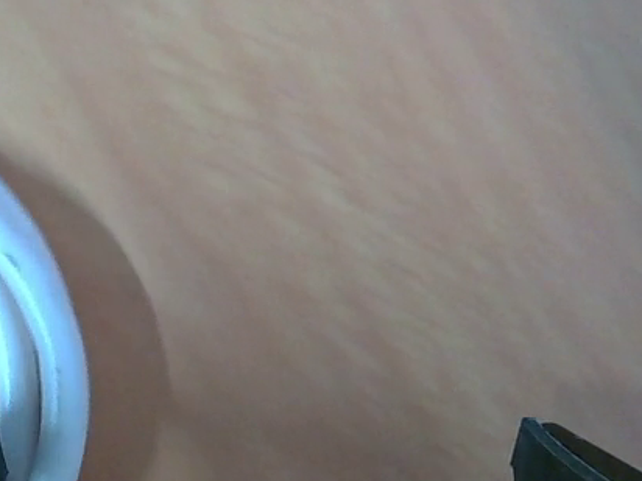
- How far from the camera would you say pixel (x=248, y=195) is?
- 10.9cm
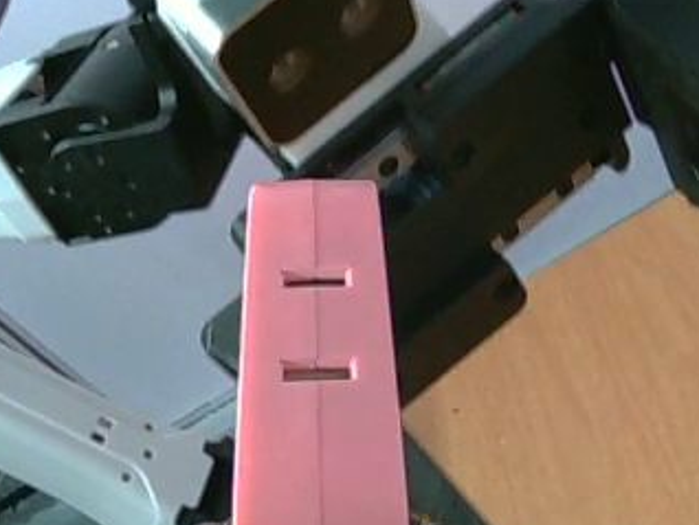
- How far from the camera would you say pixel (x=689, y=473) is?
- 48.7cm
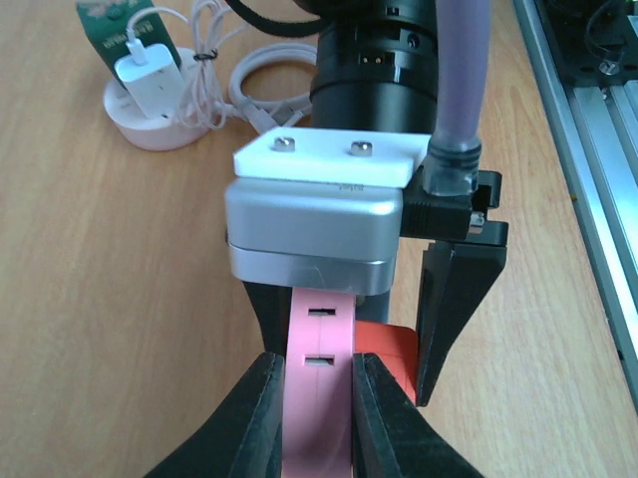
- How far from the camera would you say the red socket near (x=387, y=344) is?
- 17.6cm
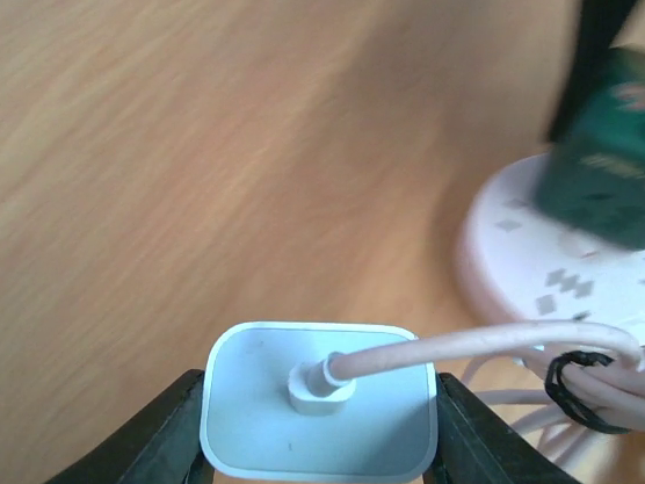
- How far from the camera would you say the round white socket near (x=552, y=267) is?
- 20.5cm
